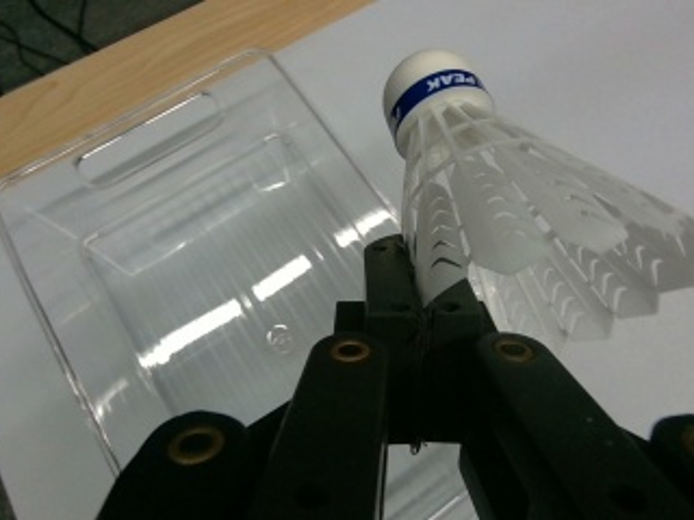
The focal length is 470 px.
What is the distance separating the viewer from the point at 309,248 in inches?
11.67

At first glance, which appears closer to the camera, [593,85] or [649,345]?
[649,345]

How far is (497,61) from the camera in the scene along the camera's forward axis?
1.117 feet

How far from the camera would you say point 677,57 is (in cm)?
33.9

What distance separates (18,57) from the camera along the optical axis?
1183mm

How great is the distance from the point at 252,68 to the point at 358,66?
0.253 feet

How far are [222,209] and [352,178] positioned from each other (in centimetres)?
8.7

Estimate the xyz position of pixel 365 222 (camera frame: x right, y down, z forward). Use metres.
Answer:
(0.012, -0.024, 0.301)

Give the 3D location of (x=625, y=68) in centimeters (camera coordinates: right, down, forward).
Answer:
(20.4, -14.1, 33.6)

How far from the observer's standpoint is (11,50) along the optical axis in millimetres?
1190

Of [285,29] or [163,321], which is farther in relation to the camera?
[285,29]

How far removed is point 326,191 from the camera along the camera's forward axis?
0.309m

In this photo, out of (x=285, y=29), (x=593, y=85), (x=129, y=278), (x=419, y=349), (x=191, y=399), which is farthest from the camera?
(x=285, y=29)

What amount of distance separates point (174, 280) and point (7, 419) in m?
0.118

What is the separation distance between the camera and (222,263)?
0.295 meters

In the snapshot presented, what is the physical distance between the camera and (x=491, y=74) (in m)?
0.337

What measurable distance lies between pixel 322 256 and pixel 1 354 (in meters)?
0.198

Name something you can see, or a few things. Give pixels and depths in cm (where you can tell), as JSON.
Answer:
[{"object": "shuttlecock", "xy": [508, 211]}, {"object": "tray", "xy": [98, 269], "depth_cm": 29.6}]
